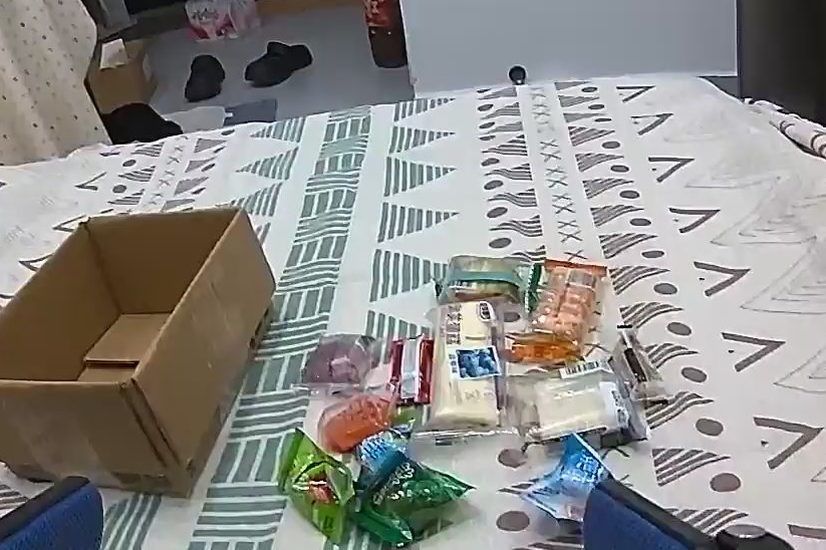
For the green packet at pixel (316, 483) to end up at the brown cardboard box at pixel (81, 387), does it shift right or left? Left
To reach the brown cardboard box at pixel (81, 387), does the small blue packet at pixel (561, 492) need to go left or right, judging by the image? Left
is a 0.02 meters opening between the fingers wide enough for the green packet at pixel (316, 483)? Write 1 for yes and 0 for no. 0
